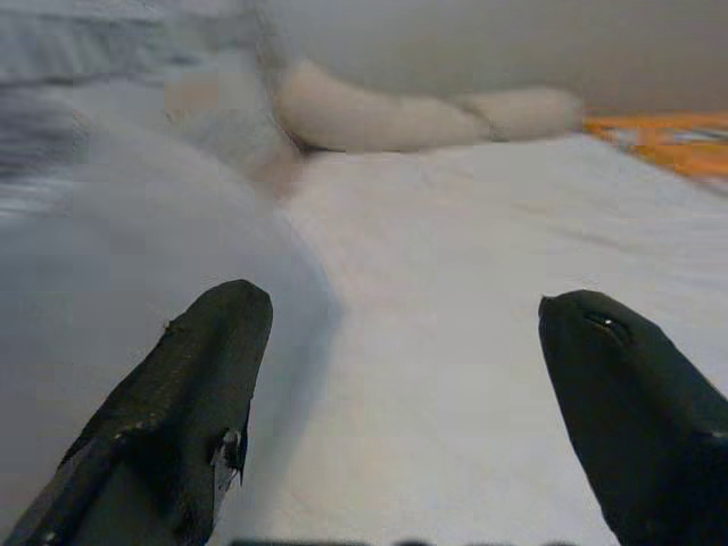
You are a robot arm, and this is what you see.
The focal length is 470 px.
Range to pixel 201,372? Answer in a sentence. Pixel 201,372 appears at a camera distance of 6.8cm.
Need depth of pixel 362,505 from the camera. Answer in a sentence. Along the camera's viewing axis, pixel 362,505 is 30.5cm out.
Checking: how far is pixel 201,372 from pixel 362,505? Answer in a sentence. The 3D distance between pixel 201,372 and pixel 362,505 comes to 27.3cm.
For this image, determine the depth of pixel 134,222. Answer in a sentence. The estimated depth of pixel 134,222 from the camera is 24.4cm.
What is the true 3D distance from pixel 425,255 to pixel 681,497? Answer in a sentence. As the crow flies, pixel 425,255 to pixel 681,497 is 55.3cm.
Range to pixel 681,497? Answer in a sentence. The camera depth at pixel 681,497 is 6.2cm.
